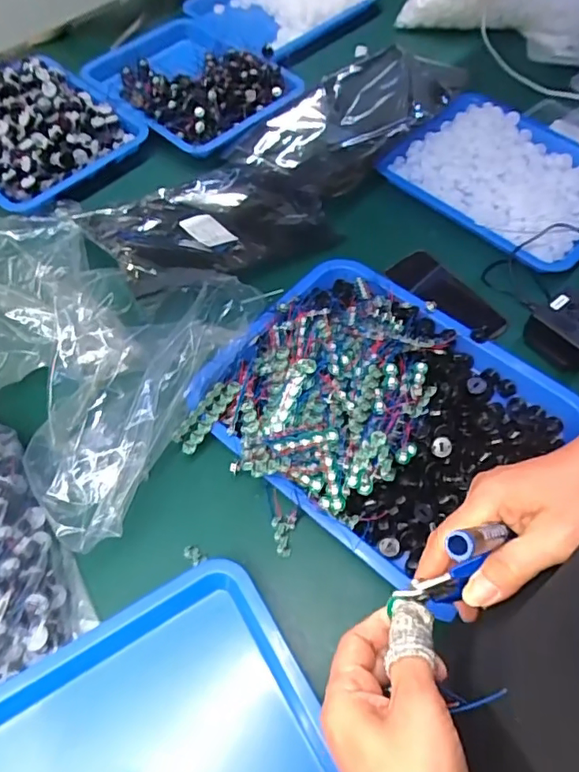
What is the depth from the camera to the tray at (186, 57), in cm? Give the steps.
Edges: (81, 71), (303, 90)
Physical size parallel to the image plane ≈ 36.8 cm
Size in the image = √((303 - 81)² + (90 - 71)²) = 223 px
Focal length ≈ 530 px
Distance from the camera = focal length · physical size / size in the image = 530 · 36.8 / 223 = 87.5 cm
